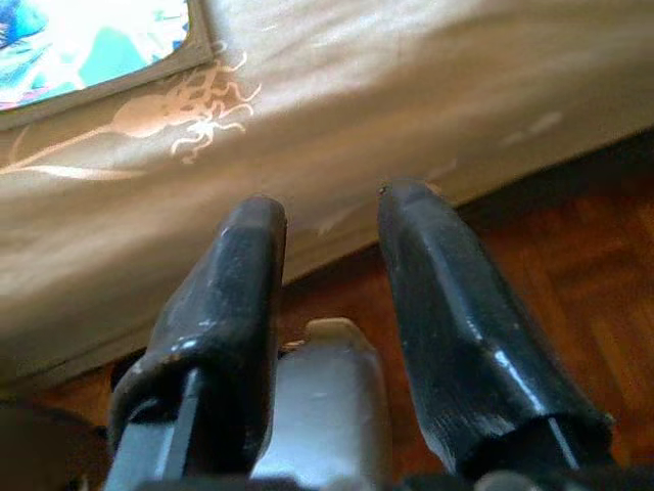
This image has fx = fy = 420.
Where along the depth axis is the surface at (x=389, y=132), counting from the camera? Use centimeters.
About 19.4cm from the camera.
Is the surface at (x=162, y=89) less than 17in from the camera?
Yes
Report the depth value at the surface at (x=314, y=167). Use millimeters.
Around 201mm.
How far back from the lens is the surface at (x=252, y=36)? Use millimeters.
Its depth is about 187mm.
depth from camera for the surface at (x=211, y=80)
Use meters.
That's 0.188m.
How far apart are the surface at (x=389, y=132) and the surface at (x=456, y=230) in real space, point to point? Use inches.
approx 5.4in
